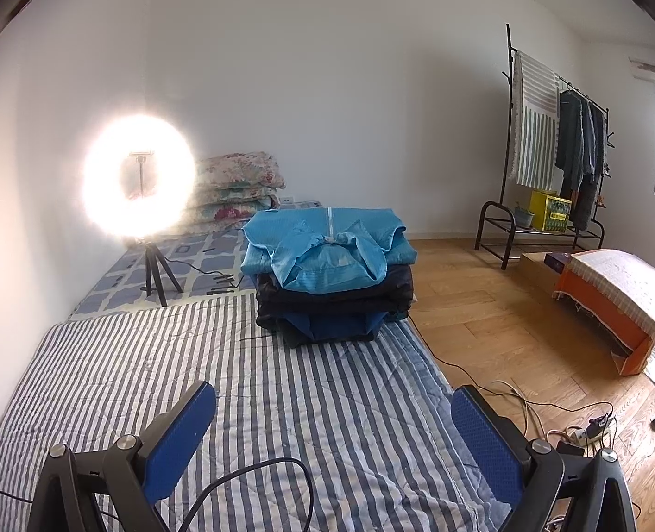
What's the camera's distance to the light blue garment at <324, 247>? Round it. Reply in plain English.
Somewhere near 50 cm.
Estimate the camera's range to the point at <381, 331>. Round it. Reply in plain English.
Looks like 57 cm.
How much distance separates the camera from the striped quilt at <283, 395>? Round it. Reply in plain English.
The camera is 41 cm from the striped quilt at <283, 395>.
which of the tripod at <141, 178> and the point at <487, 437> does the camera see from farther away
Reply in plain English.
I'd go with the tripod at <141, 178>.
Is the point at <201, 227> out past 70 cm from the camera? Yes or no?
yes
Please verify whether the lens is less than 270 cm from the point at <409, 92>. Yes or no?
yes
